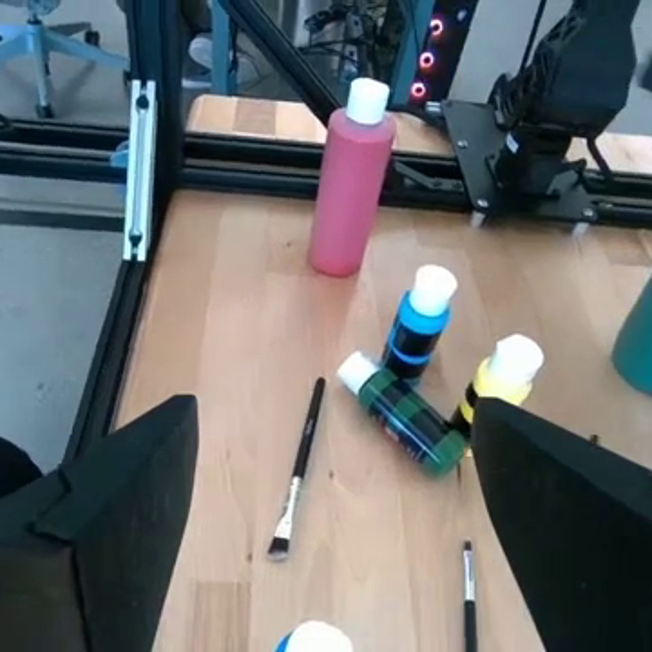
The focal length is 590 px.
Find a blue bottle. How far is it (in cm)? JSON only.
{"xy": [424, 308], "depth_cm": 38.3}
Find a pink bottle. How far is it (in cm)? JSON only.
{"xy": [359, 129], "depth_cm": 41.9}
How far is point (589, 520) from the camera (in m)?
0.073
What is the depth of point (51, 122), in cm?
60.1
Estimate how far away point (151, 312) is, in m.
0.470
